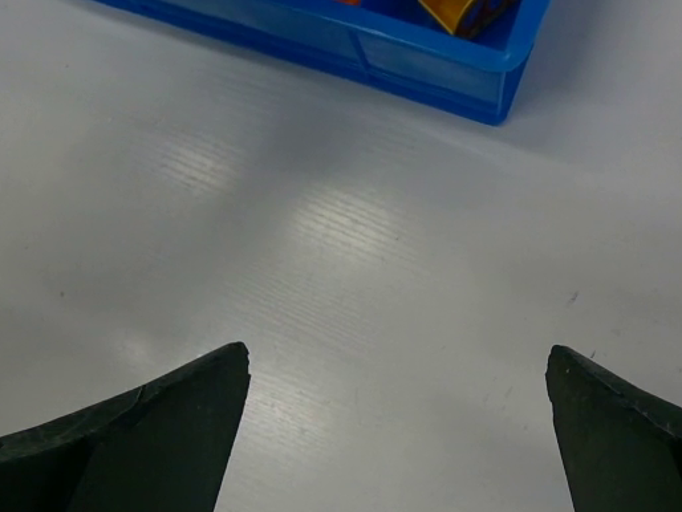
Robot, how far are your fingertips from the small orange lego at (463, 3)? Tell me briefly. About 221 mm from the small orange lego at (463, 3).
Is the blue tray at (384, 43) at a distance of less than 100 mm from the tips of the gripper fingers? no
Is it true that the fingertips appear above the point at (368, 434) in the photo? Yes.
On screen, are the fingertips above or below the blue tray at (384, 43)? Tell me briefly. The fingertips appear below the blue tray at (384, 43) in the image.
